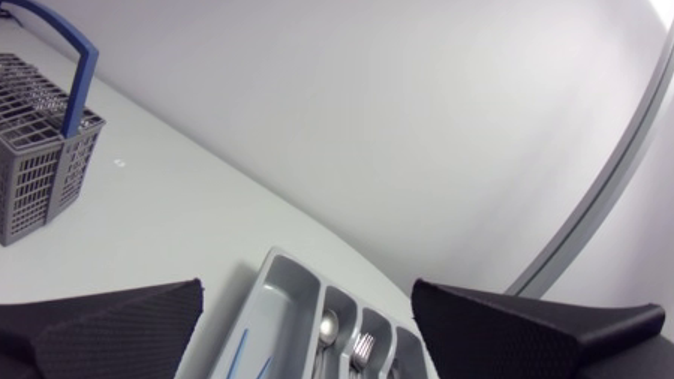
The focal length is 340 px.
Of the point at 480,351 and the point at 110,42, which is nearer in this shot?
the point at 480,351

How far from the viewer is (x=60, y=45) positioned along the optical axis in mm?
639

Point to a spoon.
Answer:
[325, 330]

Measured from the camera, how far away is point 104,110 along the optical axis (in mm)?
571

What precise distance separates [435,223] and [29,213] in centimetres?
81.2

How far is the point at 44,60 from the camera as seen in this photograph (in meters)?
0.548

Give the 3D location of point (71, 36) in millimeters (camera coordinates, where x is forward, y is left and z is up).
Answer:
(220, 241, 146)

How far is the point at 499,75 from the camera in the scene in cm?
70.8

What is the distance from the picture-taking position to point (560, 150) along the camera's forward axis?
764 mm

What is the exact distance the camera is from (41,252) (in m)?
0.250

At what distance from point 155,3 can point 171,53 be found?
0.140 metres

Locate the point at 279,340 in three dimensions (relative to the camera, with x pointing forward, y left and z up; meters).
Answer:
(0.392, 0.070, -0.189)

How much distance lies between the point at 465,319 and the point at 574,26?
3.127 ft

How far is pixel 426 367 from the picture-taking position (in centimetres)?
43.9

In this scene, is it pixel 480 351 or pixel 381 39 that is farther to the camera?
pixel 381 39

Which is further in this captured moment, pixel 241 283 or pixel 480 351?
pixel 241 283

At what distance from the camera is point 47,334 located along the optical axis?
34 millimetres

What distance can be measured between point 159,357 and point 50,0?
1.098 m
